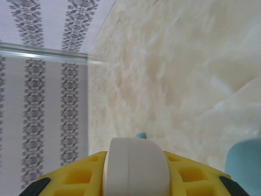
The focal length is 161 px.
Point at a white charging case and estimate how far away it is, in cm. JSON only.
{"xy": [135, 167], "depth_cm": 6.9}
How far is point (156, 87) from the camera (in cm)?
23.3
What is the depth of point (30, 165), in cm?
60.6
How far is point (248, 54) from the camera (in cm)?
12.3
